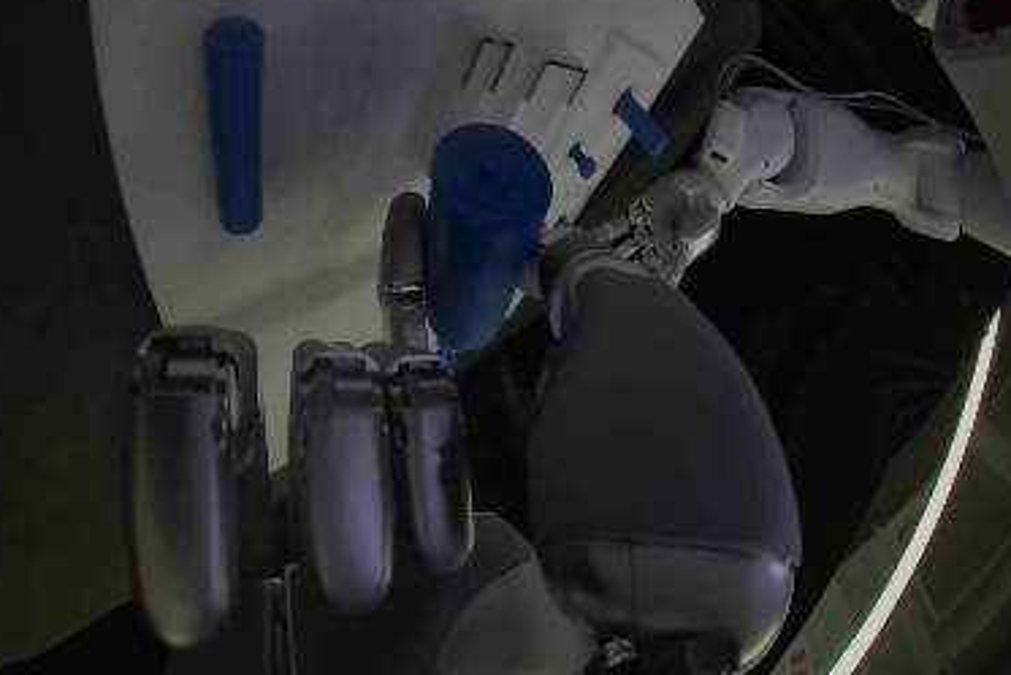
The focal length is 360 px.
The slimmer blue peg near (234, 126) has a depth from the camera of 7.9 cm.
